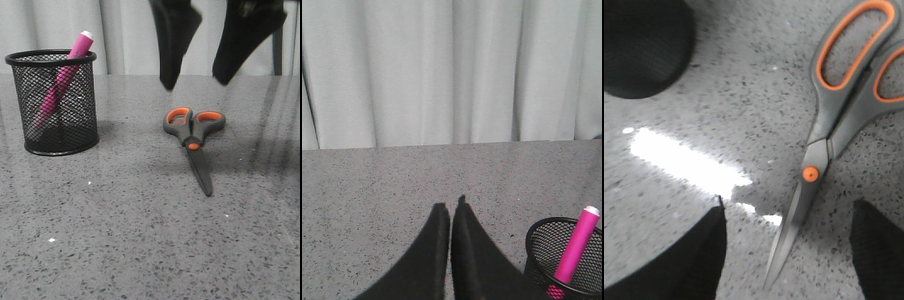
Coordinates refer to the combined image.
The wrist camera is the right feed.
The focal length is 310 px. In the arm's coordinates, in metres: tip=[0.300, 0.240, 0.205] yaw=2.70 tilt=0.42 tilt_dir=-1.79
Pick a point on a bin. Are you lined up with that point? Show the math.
Bin: pixel (639, 50)
Where the gripper would land: (804, 198)
Offset right in the image ≈ -0.085 m
Offset up in the image ≈ 0.087 m
Image right, in the arm's axes = (cos(yaw), sin(yaw)) = (cos(2.70), sin(2.70)) = (-0.904, 0.427)
Image up, in the arm's axes = (-sin(yaw), cos(yaw)) = (-0.427, -0.904)
Move = offset right * image right + offset up * image up = -0.085 * (-0.904, 0.427) + 0.087 * (-0.427, -0.904) = (0.040, -0.115) m
New position = tip + move = (0.300, 0.240) + (0.040, -0.115) = (0.340, 0.125) m
Distance to move = sqrt(0.040^2 + (-0.115)^2) = 0.122 m
Lined up (within 0.02 m)? 0.122 >= 0.02, so no
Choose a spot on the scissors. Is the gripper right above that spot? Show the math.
Scissors: pixel (845, 105)
Where the gripper would land: (804, 198)
Offset right in the image ≈ 0.028 m
Offset up in the image ≈ 0.058 m
Image right, in the arm's axes = (cos(yaw), sin(yaw)) = (cos(2.70), sin(2.70)) = (-0.904, 0.427)
Image up, in the arm's axes = (-sin(yaw), cos(yaw)) = (-0.427, -0.904)
Move = offset right * image right + offset up * image up = 0.028 * (-0.904, 0.427) + 0.058 * (-0.427, -0.904) = (-0.050, -0.040) m
New position = tip + move = (0.300, 0.240) + (-0.050, -0.040) = (0.250, 0.200) m
Distance to move = sqrt((-0.050)^2 + (-0.040)^2) = 0.064 m
Lined up (within 0.02 m)? 0.064 >= 0.02, so no
